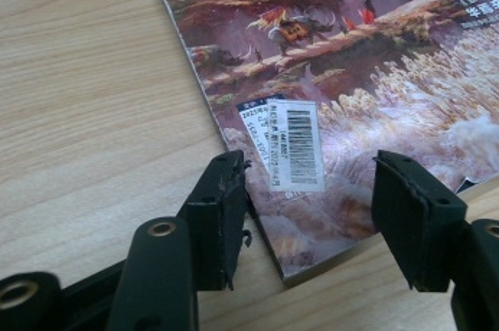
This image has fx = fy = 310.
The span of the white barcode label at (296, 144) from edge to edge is 1.7 cm.
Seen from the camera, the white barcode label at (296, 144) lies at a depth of 10.6 cm.
